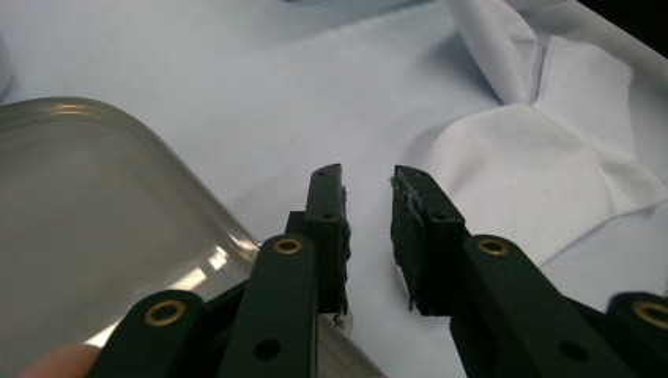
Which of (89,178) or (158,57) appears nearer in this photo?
(89,178)

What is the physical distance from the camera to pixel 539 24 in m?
0.305

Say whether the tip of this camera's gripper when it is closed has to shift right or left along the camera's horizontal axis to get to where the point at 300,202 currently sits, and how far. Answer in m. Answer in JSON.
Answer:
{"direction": "left", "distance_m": 0.024}

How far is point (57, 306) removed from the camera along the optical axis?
0.327ft

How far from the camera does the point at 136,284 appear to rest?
10.8 centimetres

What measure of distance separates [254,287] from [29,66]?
0.155 meters

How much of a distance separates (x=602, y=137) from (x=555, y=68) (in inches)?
2.75

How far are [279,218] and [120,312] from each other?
0.060 m

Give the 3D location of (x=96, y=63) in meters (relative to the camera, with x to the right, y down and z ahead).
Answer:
(-0.106, -0.056, 0.152)

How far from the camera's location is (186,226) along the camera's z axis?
123mm

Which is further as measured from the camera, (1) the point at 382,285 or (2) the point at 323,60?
(2) the point at 323,60

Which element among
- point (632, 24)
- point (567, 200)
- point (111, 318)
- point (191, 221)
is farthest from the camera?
point (632, 24)

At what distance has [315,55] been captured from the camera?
196mm

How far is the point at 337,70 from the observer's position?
0.195m

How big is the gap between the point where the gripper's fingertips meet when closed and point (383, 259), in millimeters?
40

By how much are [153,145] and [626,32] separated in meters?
0.458

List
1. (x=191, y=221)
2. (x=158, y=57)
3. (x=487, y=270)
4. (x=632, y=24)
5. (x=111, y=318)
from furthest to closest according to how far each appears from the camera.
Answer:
(x=632, y=24)
(x=158, y=57)
(x=191, y=221)
(x=111, y=318)
(x=487, y=270)

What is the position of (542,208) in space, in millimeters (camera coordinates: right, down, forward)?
(111, 10, 180)

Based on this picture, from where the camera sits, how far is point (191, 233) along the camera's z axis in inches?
4.79

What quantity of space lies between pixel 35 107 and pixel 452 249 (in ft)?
0.510

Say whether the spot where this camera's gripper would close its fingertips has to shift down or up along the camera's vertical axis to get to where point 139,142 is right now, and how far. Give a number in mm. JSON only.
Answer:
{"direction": "up", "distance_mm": 20}

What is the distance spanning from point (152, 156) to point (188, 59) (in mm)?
63

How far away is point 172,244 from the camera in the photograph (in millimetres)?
118

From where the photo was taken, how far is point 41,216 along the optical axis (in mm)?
111

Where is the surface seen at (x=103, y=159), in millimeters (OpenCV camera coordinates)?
(-86, -11, 126)

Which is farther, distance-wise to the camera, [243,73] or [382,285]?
[243,73]

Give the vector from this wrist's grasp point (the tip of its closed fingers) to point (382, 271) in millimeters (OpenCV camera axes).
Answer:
(9, 31, 25)
